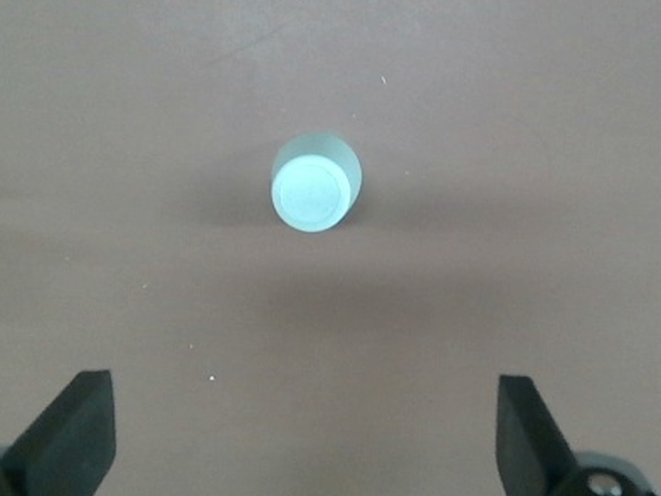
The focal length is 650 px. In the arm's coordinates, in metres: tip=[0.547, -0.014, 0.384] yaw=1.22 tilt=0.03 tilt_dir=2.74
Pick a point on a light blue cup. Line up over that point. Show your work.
Light blue cup: at (315, 167)
Going straight down, the gripper lands at: (336, 201)
Error right in the picture ≈ -0.014 m
Error up in the picture ≈ 0.026 m
Picture right, in the arm's axes = (cos(yaw), sin(yaw)) = (cos(1.22), sin(1.22)) = (0.344, 0.939)
Picture up, in the arm's axes = (-sin(yaw), cos(yaw)) = (-0.939, 0.344)
Move = error right × picture right + error up × picture up = -0.014 × (0.344, 0.939) + 0.026 × (-0.939, 0.344) = (-0.029, -0.004) m
Goal = tip + move = (0.547, -0.014) + (-0.029, -0.004) = (0.518, -0.018) m
Length of the move = √((-0.029)² + (-0.004)²) = 0.029 m
Lined up before moving (within 0.02 m)? 0.029 ≥ 0.02, so no
